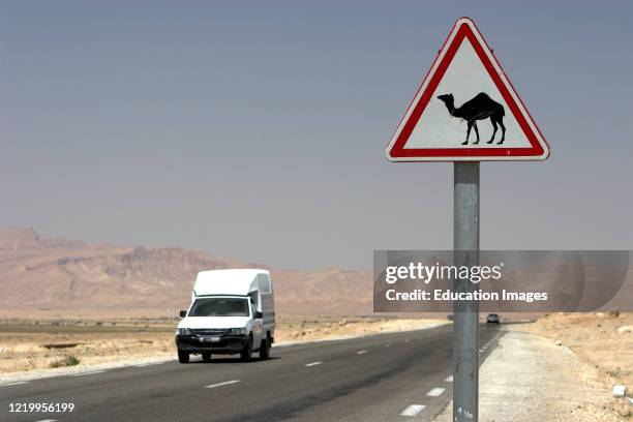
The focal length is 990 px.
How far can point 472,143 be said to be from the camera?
5320mm

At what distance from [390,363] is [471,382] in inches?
932

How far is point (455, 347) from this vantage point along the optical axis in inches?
202

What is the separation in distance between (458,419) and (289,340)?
174 feet

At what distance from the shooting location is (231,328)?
86.7 feet

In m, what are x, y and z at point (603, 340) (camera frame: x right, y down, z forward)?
(16.27, 7.36, 56.00)

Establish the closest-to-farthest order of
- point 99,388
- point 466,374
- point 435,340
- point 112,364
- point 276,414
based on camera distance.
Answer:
1. point 466,374
2. point 276,414
3. point 99,388
4. point 112,364
5. point 435,340

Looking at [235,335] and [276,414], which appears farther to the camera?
[235,335]

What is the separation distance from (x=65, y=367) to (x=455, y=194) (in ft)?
70.4

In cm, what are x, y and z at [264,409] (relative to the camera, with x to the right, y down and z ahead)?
(-76, 288, 1438)

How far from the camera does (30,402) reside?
14.3 meters

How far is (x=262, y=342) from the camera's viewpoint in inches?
1139

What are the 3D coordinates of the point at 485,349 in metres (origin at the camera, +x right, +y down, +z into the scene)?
(6.64, 5.42, 38.78)

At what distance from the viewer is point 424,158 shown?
5426 millimetres

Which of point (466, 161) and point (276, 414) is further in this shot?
point (276, 414)

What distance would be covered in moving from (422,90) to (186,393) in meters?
12.1

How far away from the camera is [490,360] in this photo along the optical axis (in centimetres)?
2978

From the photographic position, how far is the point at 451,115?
535 cm

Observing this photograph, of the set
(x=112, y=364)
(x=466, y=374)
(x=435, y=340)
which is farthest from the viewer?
(x=435, y=340)

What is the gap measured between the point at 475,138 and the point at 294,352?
30.1 m

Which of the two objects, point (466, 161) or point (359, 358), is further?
point (359, 358)

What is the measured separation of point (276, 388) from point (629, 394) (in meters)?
6.83

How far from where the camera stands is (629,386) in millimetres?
22344
